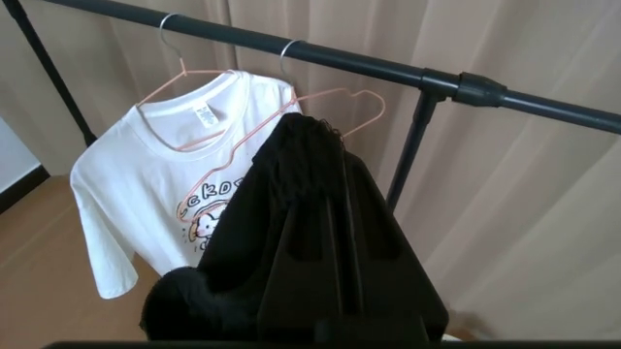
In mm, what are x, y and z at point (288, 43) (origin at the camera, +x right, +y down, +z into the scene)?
(-26, -160, 382)

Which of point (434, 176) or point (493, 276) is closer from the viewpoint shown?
point (434, 176)

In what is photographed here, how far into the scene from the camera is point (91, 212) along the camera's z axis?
0.475 metres

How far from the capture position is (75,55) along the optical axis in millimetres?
987

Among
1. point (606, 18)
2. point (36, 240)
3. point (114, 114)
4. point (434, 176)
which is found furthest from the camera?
point (36, 240)

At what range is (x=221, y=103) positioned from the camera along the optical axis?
566mm

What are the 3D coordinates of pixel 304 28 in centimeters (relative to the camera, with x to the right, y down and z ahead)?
(-1.1, -29.3, 62.8)

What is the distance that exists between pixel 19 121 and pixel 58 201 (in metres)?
0.447

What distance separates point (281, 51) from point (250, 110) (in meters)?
0.253

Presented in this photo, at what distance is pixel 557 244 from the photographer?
30.81 inches

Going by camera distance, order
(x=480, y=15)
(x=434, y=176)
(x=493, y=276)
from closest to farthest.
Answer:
(x=480, y=15) → (x=434, y=176) → (x=493, y=276)

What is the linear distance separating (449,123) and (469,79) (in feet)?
1.263

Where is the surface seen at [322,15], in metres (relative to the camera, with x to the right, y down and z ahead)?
(0.024, -0.298, 0.589)

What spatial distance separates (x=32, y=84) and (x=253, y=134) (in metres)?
1.125

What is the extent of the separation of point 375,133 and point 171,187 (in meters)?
0.456

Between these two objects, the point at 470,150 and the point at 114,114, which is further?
the point at 114,114

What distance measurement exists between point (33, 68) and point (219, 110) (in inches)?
40.96

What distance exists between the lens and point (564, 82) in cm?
52.5

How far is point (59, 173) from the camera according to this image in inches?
67.25

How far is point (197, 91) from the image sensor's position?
0.525 meters

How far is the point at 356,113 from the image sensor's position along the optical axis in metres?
0.739

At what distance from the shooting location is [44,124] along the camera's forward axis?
1387 mm
